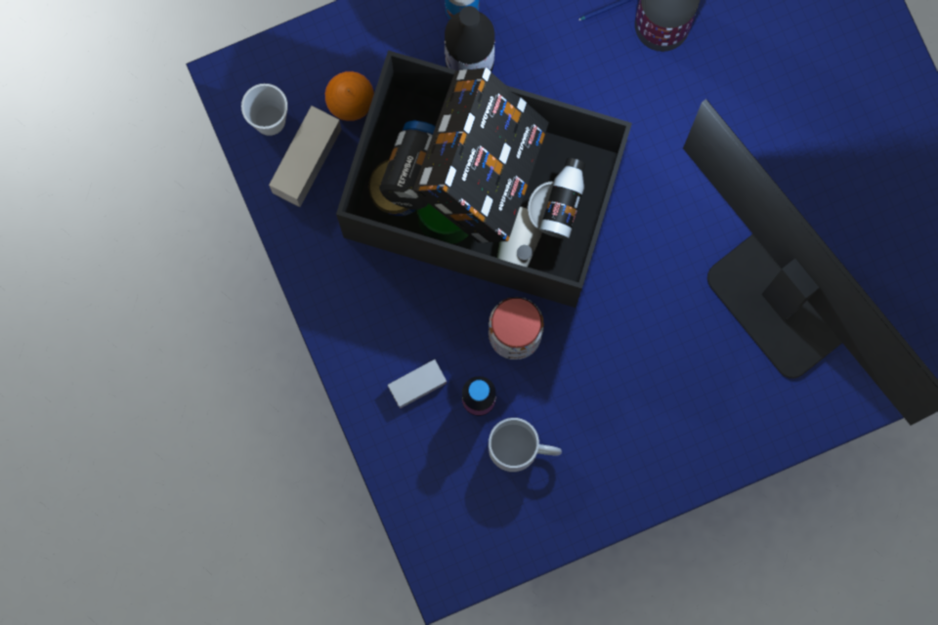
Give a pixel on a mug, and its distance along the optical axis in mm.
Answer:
(516, 444), 4007 mm

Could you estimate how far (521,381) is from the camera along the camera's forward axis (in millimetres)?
4024

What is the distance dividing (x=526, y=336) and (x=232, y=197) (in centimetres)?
107.0

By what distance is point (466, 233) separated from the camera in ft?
13.188

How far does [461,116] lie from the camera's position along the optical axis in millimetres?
3803

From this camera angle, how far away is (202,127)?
15.772 ft

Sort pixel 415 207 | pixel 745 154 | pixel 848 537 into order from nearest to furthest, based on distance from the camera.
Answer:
pixel 745 154 → pixel 415 207 → pixel 848 537

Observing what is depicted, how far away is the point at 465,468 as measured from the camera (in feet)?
13.145

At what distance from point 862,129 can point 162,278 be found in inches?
54.74

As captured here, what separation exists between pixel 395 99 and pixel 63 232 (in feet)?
3.160

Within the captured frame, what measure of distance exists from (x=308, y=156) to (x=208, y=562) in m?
1.015

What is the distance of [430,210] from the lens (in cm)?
405.2

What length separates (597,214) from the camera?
4.055 m

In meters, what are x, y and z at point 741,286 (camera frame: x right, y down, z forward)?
(0.424, -0.040, 4.033)

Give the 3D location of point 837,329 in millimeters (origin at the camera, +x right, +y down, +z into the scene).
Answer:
(549, 25, 3857)

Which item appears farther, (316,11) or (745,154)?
(316,11)

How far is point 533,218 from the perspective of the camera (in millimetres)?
3978

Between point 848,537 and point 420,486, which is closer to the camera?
point 420,486

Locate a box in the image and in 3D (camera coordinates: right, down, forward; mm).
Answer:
(481,155), at (18, -231, 3812)
